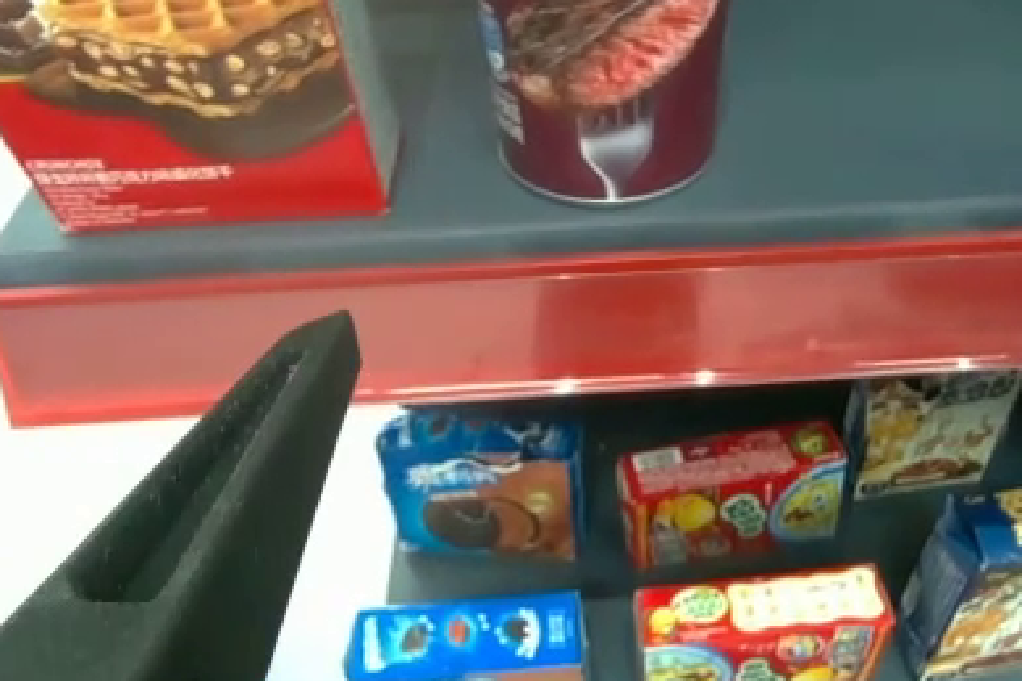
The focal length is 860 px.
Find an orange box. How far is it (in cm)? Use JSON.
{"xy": [765, 634], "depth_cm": 46.8}
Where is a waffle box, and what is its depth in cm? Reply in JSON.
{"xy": [158, 51], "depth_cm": 19.9}
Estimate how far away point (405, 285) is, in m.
0.228
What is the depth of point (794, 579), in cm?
48.8
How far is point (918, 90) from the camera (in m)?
0.269
